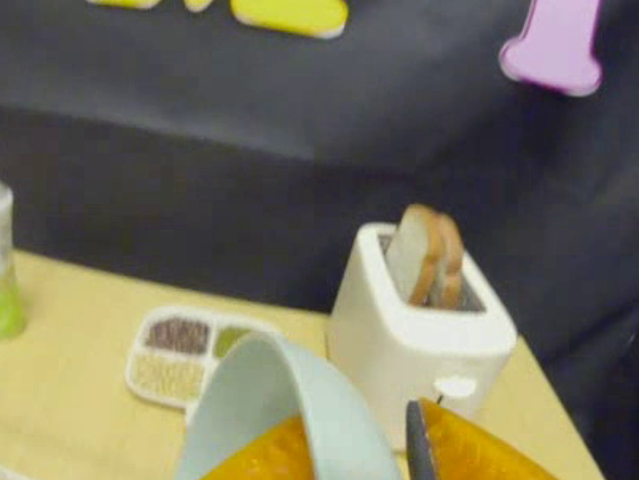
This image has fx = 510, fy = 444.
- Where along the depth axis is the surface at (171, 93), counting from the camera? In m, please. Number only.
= 0.634
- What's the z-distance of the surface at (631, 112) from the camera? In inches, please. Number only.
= 26.5
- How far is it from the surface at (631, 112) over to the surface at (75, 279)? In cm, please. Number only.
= 85.9
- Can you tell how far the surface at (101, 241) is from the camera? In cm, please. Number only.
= 72.0
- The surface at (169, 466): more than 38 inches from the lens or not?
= no
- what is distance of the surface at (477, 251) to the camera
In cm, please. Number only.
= 77.0
